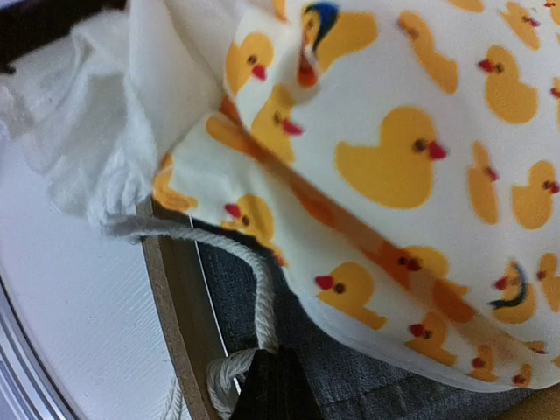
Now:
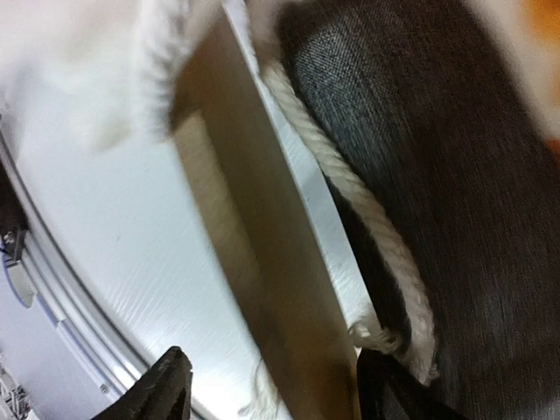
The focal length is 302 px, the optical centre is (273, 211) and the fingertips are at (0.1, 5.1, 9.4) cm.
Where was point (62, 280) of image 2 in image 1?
[7, 326]
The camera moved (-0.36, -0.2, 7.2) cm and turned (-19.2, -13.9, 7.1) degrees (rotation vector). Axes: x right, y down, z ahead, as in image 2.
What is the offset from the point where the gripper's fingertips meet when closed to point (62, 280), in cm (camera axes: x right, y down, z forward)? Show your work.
Match in image 1: (7, 326)
Lens distortion: too large to triangulate
Depth ≈ 23.7 cm
Right of the camera ≈ -20.4 cm
Down from the camera ≈ 6.7 cm
Offset = (right, down, depth) - fingertips = (-20.4, 6.7, 23.7) - (0.1, 5.1, 9.4) = (-20.5, 1.6, 14.3) cm
Would the fingertips close on that exact spot? no
